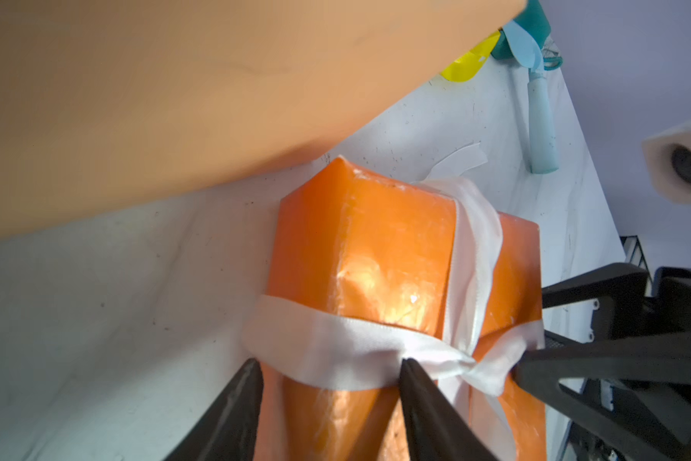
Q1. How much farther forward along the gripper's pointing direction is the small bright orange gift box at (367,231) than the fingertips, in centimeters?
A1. 1.8 cm or so.

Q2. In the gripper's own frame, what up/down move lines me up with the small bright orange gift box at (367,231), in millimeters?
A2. The gripper should go 46 mm up.

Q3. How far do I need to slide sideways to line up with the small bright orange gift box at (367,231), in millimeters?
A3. My estimate is 11 mm right.

